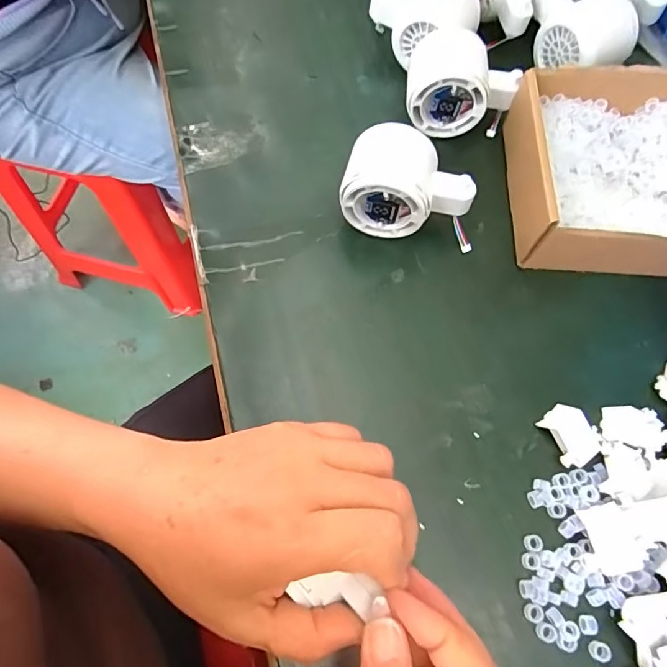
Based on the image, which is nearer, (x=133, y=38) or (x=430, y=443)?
(x=430, y=443)

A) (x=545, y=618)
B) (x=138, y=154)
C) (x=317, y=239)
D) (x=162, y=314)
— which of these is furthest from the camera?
(x=162, y=314)

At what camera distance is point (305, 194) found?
349 mm

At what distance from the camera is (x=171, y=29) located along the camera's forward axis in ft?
1.340

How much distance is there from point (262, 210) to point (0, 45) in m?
0.446

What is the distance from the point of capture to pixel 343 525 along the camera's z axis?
0.186 m

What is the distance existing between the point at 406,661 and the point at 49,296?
1.197m

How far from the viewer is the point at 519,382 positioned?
0.994 ft

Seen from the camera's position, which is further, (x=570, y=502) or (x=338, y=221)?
(x=338, y=221)

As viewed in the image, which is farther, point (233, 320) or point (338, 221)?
point (338, 221)

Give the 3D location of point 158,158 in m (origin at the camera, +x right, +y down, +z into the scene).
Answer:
(-0.224, -0.224, 0.608)

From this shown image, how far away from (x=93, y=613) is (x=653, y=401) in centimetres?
37.6

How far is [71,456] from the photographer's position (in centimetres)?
23.3

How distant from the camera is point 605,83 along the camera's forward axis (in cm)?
33.9

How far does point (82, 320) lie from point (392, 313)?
1.030m

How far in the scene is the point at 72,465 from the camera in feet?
0.750

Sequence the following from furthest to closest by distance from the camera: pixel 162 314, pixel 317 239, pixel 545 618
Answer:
pixel 162 314 → pixel 317 239 → pixel 545 618

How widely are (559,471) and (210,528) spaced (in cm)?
20.2

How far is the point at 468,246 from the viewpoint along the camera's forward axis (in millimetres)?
332

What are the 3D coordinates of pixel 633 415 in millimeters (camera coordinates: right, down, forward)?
(183, 50, 290)

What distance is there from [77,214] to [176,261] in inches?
11.59

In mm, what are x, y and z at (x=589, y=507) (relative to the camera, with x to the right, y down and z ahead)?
(145, 99, 269)

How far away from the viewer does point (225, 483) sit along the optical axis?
20.4 cm
